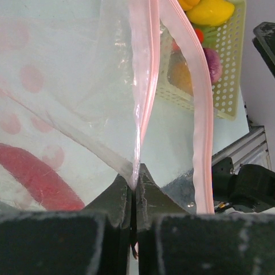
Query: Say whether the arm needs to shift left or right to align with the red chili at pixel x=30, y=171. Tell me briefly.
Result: Left, that's it.
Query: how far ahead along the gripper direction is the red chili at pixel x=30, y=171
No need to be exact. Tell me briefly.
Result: 10 cm in the pointing direction.
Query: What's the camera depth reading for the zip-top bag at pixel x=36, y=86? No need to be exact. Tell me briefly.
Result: Approximately 34 cm.
